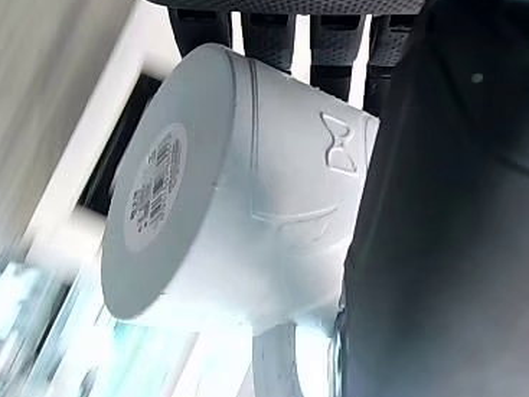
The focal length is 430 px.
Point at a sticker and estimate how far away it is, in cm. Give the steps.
Position in the image: (160, 175)
Endpoints: (136, 250), (175, 125)
Apparent size = √((175 - 136)² + (250 - 125)²) = 131 px
True size ≈ 3.3 cm
Distance from the camera = focal length × true size / apparent size = 430 × 3.3 / 131 = 10.8 cm
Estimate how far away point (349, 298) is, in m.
0.070
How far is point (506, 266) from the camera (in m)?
0.051
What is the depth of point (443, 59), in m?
0.052
